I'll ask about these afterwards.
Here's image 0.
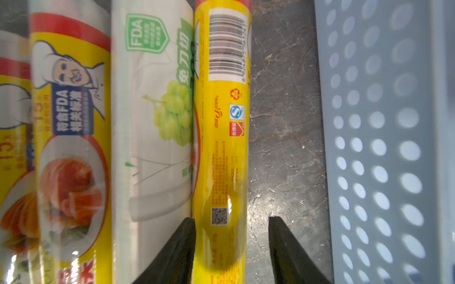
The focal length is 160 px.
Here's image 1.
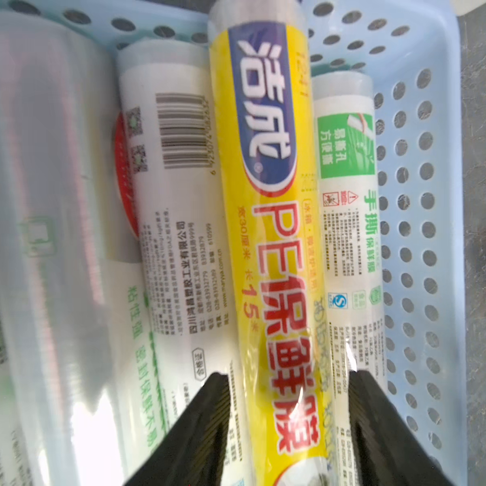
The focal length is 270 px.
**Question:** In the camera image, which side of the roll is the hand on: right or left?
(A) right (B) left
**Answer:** A

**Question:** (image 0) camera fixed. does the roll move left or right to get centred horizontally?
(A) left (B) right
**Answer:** B

